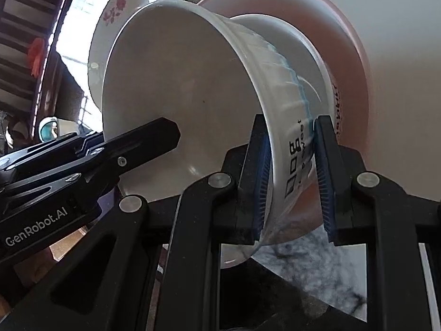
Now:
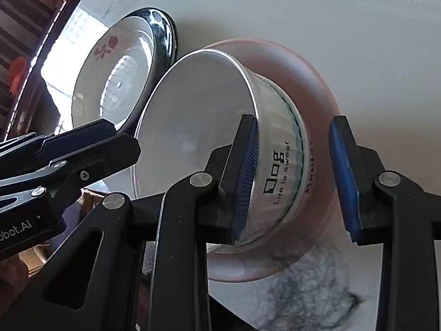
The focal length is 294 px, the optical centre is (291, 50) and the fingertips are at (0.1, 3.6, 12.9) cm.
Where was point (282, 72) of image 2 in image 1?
[297, 10]
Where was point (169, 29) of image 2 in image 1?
out of view
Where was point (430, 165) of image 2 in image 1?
out of view
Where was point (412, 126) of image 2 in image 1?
[439, 59]
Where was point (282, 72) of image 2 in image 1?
[298, 10]
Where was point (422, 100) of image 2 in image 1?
out of view
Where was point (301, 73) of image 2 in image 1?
[318, 9]
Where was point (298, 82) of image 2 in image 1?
[316, 19]
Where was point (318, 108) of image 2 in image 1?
[340, 45]
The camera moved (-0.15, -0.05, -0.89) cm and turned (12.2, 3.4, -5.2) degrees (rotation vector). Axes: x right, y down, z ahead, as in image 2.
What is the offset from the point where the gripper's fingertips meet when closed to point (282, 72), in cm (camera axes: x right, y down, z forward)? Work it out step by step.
In image 1: (297, 10)
Lens distortion: small
Corrected for the turn = (297, 10) rotated by (-12.2, -3.4, 5.2) degrees = (280, 73)
Parallax in x = 280 - 282 = -2 px, too small to triangulate
Depth by eye ≈ 15.8 cm
Right of the camera = (x - centre x) · depth / focal length = (282 - 291) · 15.8 / 294 = -0.5 cm
Down from the camera = (y - centre y) · depth / focal length = (72 - 50) · 15.8 / 294 = 1.2 cm
Offset = (right, down, depth) - fingertips = (-0.5, 1.2, 15.8) - (0.1, 3.6, 12.9) = (-0.6, -2.4, 2.9) cm
Would the fingertips close on that exact spot? no
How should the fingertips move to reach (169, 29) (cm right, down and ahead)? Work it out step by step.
In image 1: out of view, so can't triangulate
Depth by eye ≈ 30.3 cm
Right of the camera ≈ -13.4 cm
Down from the camera ≈ -2.3 cm
Offset = (right, down, depth) - fingertips = (-13.4, -2.3, 30.3) - (0.1, 3.6, 12.9) = (-13.5, -5.9, 17.4) cm
Would the fingertips close on that exact spot? no
